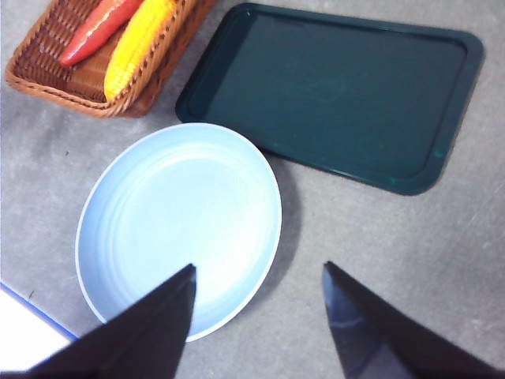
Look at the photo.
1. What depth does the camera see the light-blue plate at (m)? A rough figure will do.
about 0.34 meters
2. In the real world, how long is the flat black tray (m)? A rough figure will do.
about 0.27 meters
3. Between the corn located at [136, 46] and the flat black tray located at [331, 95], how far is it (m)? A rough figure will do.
about 0.20 meters
